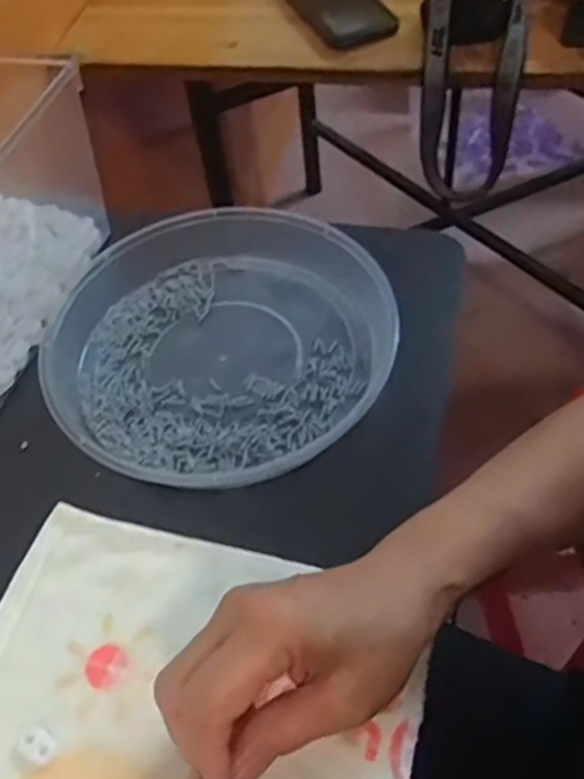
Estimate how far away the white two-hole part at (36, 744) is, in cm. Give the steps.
Endpoints: (24, 733), (50, 760)
Actual size: about 1.9 cm
Apparent size = sqrt((50 - 24)^2 + (760 - 733)^2) = 37 px
Focal length: about 720 px
Distance from the camera = focal length * actual size / apparent size = 720 * 1.9 / 37 = 37.0 cm
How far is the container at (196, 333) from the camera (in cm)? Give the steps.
Endpoints: (40, 349), (398, 349)
Actual size: about 24.5 cm
Apparent size = 398 - 40 = 358 px
Distance from the camera = focal length * actual size / apparent size = 720 * 24.5 / 358 = 49.3 cm
